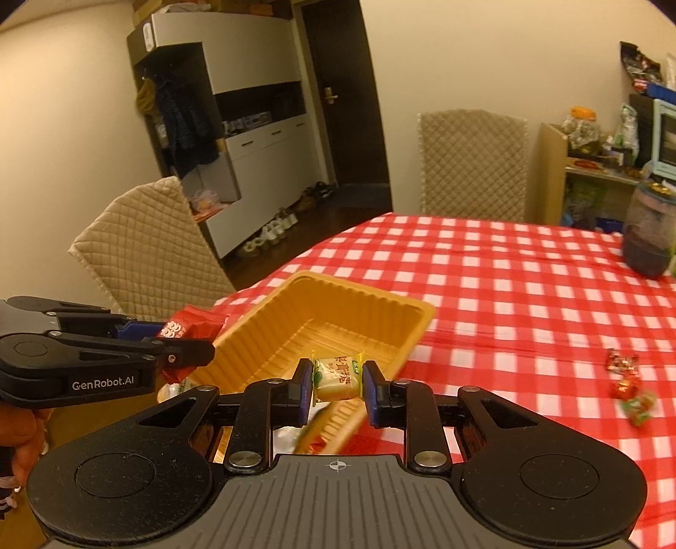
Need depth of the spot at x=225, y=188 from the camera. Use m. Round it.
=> The spot at x=225, y=188 sits about 2.21 meters away.
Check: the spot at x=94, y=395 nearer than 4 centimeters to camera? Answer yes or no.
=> no
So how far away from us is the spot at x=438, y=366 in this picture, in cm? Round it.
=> The camera is 36 centimeters from the spot at x=438, y=366.
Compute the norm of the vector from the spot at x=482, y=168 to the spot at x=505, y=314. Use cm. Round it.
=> roughly 88 centimeters
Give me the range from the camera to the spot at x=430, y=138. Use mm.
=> I'd say 1071 millimeters.
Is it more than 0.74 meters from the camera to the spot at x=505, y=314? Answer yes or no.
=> no
